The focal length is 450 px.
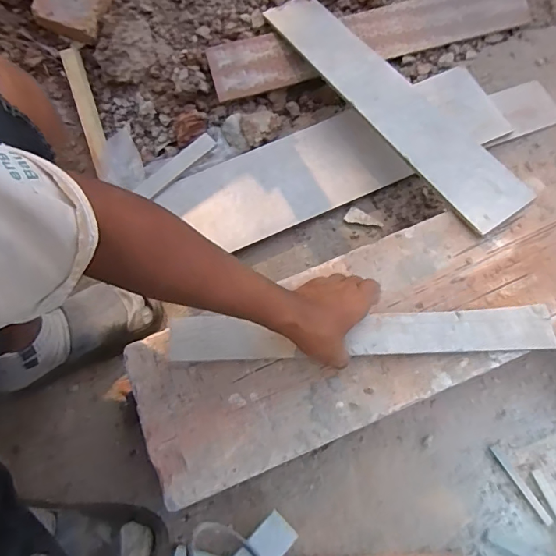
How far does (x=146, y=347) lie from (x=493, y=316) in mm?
423

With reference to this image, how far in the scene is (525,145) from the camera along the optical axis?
0.743m

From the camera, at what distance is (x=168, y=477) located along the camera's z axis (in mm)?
524

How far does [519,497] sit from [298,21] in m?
0.792

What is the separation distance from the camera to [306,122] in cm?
80.3

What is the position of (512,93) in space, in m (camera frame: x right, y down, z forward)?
(0.410, -0.323, 0.771)

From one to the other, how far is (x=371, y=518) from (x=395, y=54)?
74.3cm

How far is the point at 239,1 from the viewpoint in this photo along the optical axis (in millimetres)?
791

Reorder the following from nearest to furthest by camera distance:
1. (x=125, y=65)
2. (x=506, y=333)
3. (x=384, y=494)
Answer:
(x=506, y=333), (x=384, y=494), (x=125, y=65)

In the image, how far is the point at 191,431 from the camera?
1.759 feet

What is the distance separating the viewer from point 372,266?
1.910 feet

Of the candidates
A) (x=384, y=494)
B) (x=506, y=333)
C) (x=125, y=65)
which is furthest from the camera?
(x=125, y=65)

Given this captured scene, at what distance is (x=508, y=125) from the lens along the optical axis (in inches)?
29.52

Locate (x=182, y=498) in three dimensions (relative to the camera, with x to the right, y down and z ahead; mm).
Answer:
(-105, 241, 512)

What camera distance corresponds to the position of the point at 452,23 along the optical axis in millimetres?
797

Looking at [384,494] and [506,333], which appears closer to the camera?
[506,333]

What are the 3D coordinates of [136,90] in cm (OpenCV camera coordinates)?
(-24.9, -32.9, 77.0)

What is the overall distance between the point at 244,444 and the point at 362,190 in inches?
16.18

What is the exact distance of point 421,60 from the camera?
80.3 cm

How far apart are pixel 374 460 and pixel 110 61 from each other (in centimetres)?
72.5

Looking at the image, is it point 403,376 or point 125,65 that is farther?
point 125,65

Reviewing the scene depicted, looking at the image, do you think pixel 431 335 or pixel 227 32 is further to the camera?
pixel 227 32

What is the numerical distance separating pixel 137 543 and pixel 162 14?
2.657 feet
